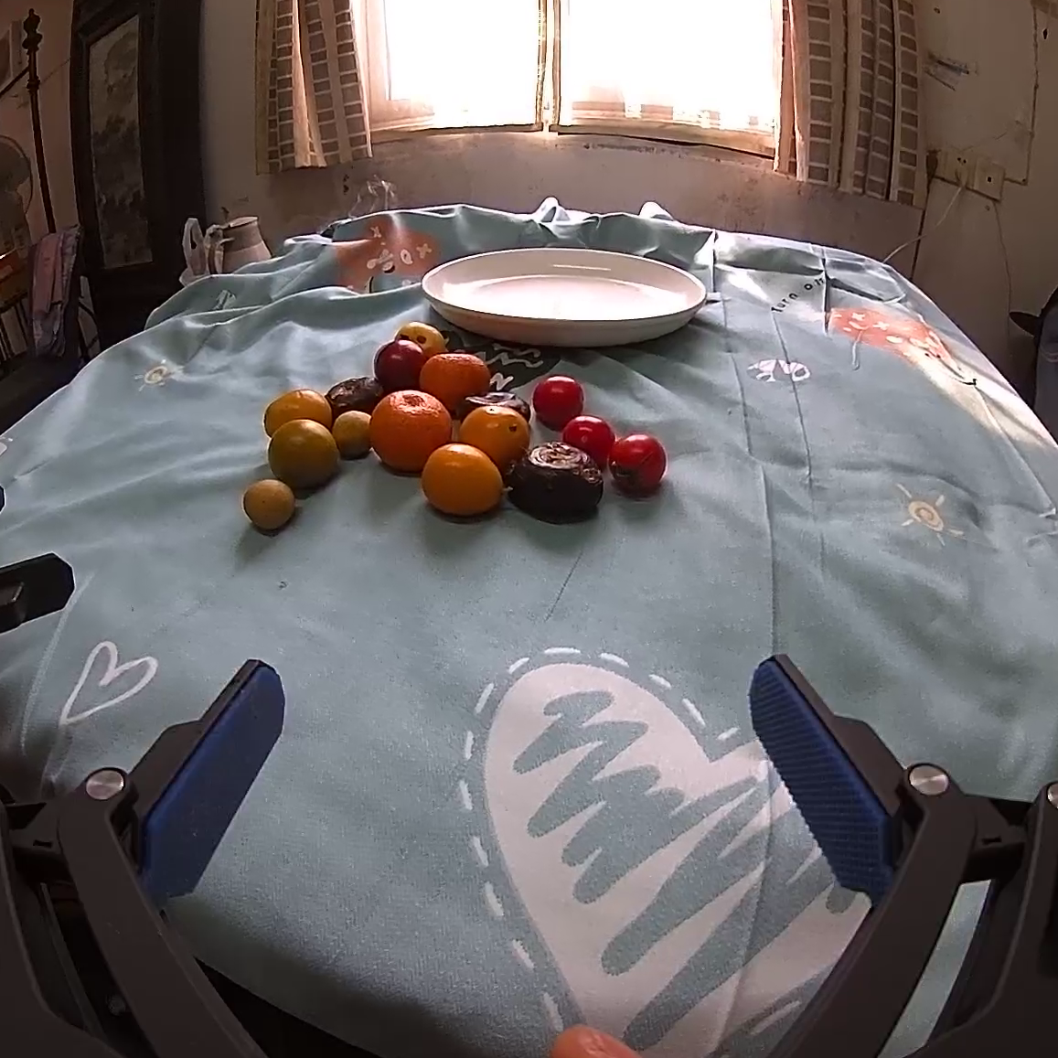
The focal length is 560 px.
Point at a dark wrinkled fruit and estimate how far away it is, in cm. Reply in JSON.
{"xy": [556, 481], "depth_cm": 26.6}
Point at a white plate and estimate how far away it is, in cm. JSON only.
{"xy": [563, 295], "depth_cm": 51.8}
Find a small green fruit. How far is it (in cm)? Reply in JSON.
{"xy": [269, 504], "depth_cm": 26.2}
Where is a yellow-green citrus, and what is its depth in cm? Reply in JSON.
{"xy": [304, 452], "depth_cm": 28.2}
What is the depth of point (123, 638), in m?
0.20
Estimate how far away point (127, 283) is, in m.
1.45
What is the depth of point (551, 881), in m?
0.13
